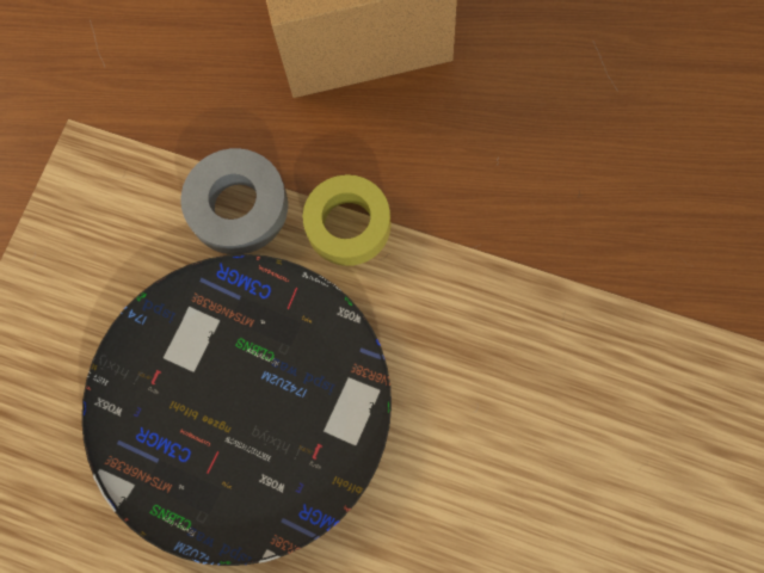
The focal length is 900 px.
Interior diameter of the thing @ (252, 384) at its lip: 19.0 centimeters
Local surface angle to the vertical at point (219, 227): 90°
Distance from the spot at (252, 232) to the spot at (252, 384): 9.8 centimeters
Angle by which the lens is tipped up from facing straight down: 16°
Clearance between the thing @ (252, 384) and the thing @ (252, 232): 0.5 centimeters
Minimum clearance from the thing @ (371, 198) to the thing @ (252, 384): 1.4 centimeters
